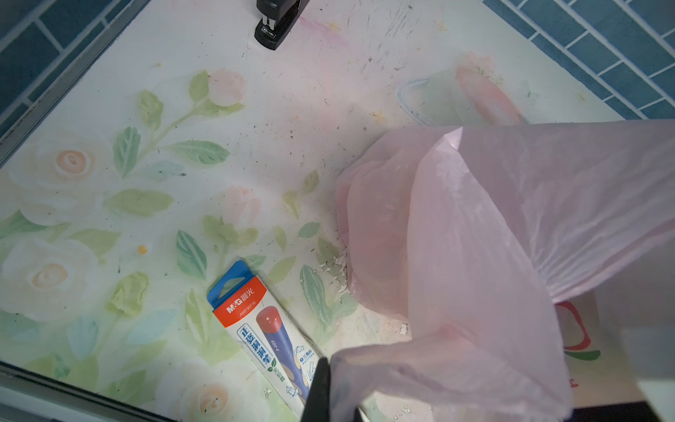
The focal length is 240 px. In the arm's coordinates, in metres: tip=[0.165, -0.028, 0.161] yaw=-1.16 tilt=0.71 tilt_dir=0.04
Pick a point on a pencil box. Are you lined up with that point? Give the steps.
Pencil box: at (263, 329)
Going straight down, the gripper lands at: (326, 368)
Error right in the image ≈ -0.017 m
Error up in the image ≈ -0.010 m, after correcting for the viewing angle (in raw pixels, the point is above the landing spot)
Image right, in the arm's axes = (cos(yaw), sin(yaw)) = (cos(-1.16), sin(-1.16)) = (0.399, -0.917)
Image up, in the arm's axes = (-sin(yaw), cos(yaw)) = (0.917, 0.399)
Move = error right * image right + error up * image up = -0.017 * (0.399, -0.917) + (-0.010) * (0.917, 0.399) = (-0.016, 0.012) m
Goal = tip + move = (0.165, -0.028) + (-0.016, 0.012) = (0.149, -0.016) m
Distance to move = sqrt((-0.016)^2 + 0.012^2) = 0.02000 m
Lined up (within 0.02 m)? 0.02000 >= 0.02, so no
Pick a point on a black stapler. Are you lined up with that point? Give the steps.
Black stapler: at (278, 22)
Going straight down, the gripper lands at: (326, 368)
Error right in the image ≈ -0.014 m
Error up in the image ≈ 0.323 m
Image right, in the arm's axes = (cos(yaw), sin(yaw)) = (cos(-1.16), sin(-1.16)) = (0.399, -0.917)
Image up, in the arm's axes = (-sin(yaw), cos(yaw)) = (0.917, 0.399)
Move = error right * image right + error up * image up = -0.014 * (0.399, -0.917) + 0.323 * (0.917, 0.399) = (0.291, 0.142) m
Goal = tip + move = (0.165, -0.028) + (0.291, 0.142) = (0.456, 0.114) m
Distance to move = sqrt(0.291^2 + 0.142^2) = 0.324 m
Lined up (within 0.02 m)? 0.324 >= 0.02, so no
